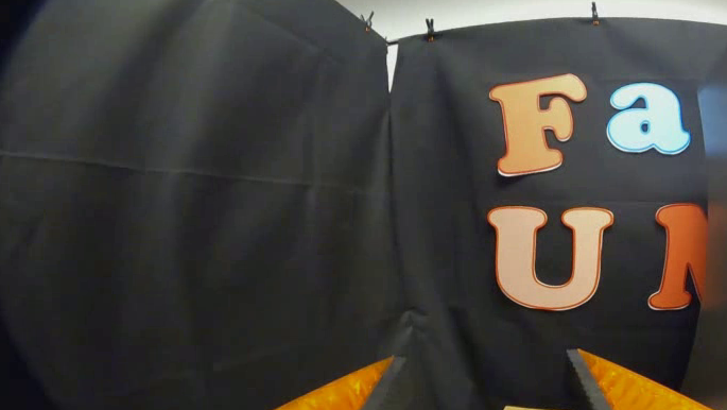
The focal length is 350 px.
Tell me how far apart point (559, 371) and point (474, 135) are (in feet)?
2.72

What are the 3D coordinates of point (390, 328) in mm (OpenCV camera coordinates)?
(56, 401, 923)

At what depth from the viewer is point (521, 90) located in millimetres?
861

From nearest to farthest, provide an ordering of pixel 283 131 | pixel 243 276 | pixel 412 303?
pixel 243 276 → pixel 283 131 → pixel 412 303

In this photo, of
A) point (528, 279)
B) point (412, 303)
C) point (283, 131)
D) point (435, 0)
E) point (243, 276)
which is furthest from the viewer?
point (435, 0)

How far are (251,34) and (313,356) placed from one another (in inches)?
30.56

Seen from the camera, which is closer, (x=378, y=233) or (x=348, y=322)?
(x=348, y=322)

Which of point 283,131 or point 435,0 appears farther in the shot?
point 435,0

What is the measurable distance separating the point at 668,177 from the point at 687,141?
13.6cm

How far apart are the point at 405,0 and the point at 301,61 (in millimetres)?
840

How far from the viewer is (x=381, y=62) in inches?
39.55

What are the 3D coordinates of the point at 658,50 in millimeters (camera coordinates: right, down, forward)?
(818, -552, 620)

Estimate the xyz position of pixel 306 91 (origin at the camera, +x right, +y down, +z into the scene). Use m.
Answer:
(-0.150, -0.290, 0.752)

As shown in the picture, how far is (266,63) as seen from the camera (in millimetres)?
650

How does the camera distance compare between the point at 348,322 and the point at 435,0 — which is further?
the point at 435,0

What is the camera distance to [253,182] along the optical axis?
2.100 ft

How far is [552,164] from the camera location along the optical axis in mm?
797

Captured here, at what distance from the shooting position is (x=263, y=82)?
0.65 m

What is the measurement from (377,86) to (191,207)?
69.4 centimetres

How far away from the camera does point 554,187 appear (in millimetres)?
788

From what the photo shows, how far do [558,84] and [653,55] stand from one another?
0.34 metres

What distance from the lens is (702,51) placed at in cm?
52.8

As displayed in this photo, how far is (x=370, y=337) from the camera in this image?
2.804ft
